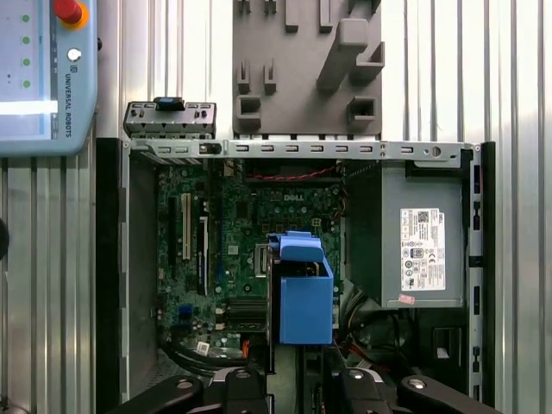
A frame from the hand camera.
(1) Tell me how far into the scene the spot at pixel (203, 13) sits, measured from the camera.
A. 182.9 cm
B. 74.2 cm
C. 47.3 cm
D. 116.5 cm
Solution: C.
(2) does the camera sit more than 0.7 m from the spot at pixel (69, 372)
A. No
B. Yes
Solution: A.
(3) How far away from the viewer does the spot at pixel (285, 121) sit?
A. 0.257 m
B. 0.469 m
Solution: B.
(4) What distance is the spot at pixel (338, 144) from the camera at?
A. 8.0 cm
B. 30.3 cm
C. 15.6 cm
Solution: B.
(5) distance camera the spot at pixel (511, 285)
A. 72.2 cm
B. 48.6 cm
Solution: B.
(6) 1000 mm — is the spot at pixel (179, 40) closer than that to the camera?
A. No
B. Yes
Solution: B.
